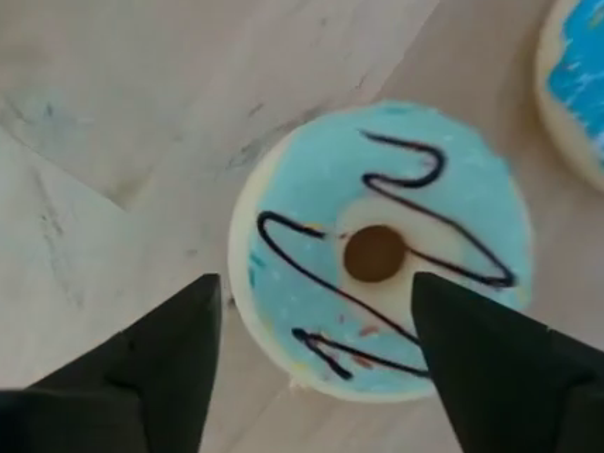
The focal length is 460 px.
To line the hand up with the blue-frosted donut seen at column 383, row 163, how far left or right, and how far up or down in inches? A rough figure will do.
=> To aim the arm at the blue-frosted donut seen at column 383, row 163, jog it 1 inch right and 1 inch up.
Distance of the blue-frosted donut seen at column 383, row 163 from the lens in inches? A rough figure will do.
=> The estimated depth of the blue-frosted donut seen at column 383, row 163 from the camera is 5 inches.
